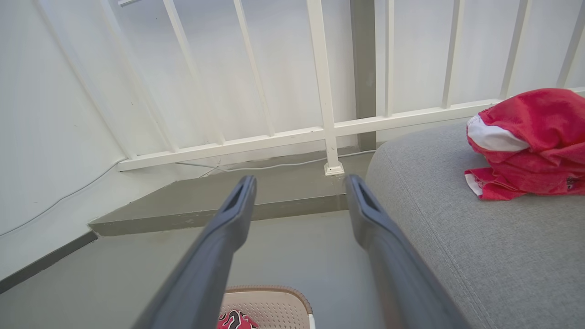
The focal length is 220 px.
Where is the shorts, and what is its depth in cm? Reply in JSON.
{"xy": [530, 141], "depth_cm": 22.0}
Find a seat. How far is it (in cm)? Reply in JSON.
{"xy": [480, 246], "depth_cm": 23.1}
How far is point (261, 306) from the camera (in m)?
0.46
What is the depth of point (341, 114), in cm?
101.8
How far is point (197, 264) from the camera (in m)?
0.06
